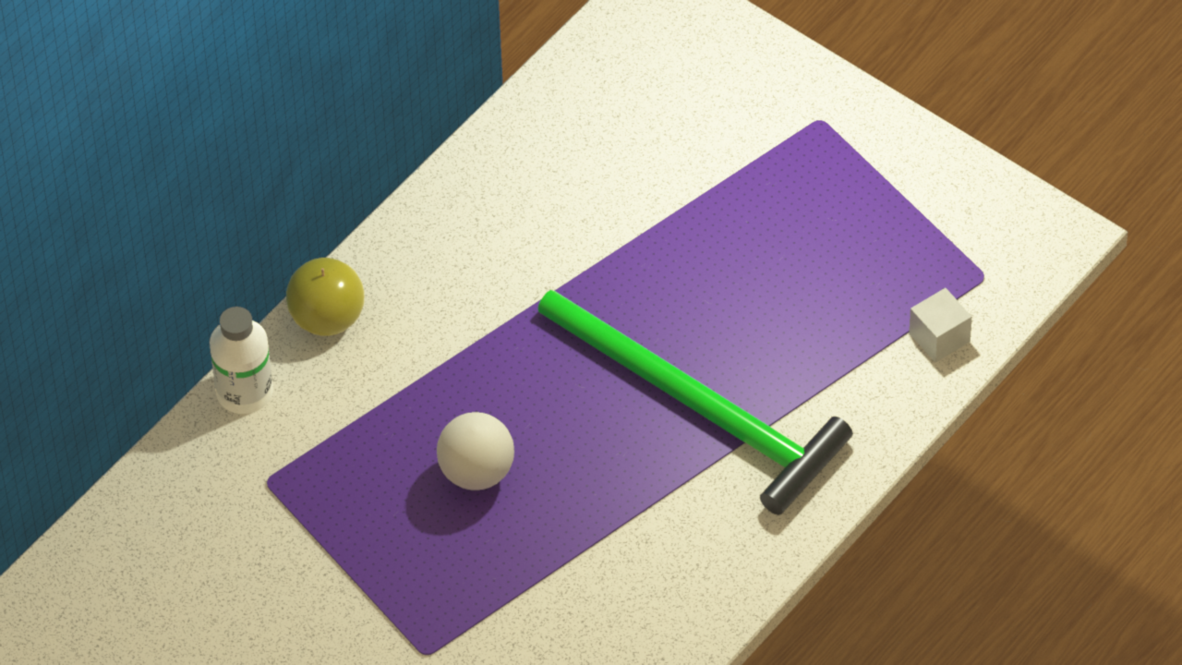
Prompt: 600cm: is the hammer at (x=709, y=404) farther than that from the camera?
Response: no

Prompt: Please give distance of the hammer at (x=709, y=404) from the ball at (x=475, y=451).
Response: ~24cm

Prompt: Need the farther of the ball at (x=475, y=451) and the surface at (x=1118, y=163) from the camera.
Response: the surface at (x=1118, y=163)

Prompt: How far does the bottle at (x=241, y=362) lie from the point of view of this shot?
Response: ~492cm

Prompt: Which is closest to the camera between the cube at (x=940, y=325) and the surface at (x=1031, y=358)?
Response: the cube at (x=940, y=325)

